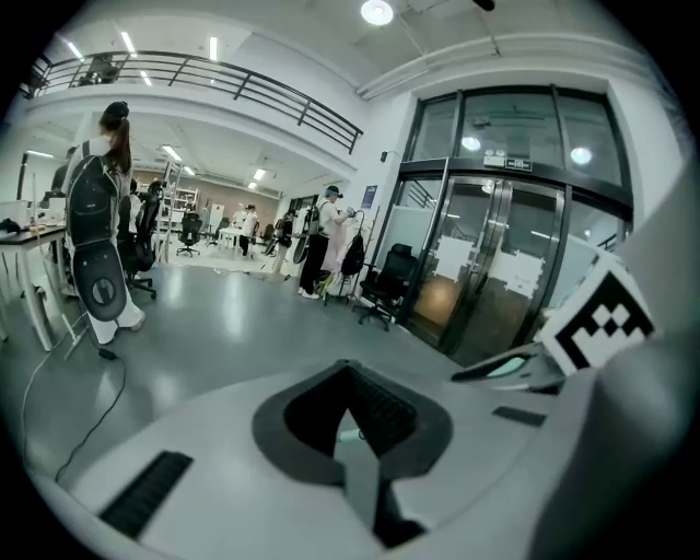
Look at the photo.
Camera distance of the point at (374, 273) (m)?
2.83 m

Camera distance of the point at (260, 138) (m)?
1.92 m

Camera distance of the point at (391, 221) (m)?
2.86 m

